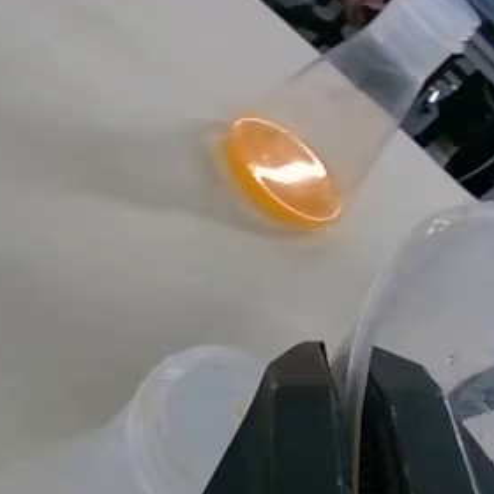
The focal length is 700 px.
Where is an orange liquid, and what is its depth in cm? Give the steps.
Pixel: (281, 175)
Edges: (231, 126), (328, 223)
Size in pixels = √((328 − 231)² + (223 − 126)²) = 137 px
True size ≈ 9.2 cm
Depth = focal length × true size ÷ size in pixels = 700 × 9.2 ÷ 137 = 47.0 cm
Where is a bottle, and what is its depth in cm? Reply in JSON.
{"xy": [302, 149], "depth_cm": 47.4}
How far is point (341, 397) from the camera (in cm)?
8.5
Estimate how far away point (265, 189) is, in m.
0.444
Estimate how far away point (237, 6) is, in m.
0.649
